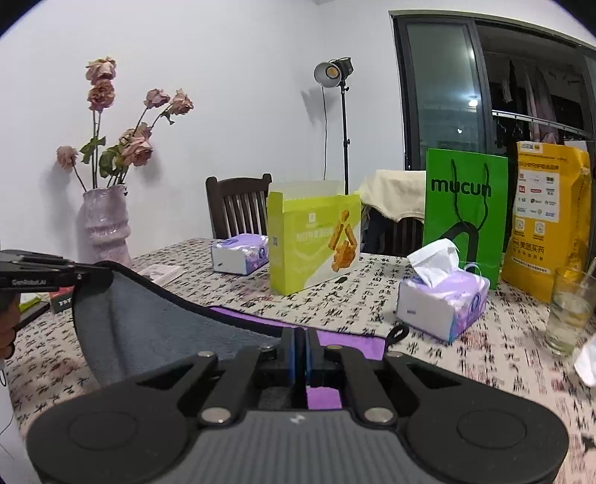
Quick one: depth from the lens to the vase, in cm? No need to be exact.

59 cm

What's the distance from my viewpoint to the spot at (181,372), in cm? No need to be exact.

8 cm

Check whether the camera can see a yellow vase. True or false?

false

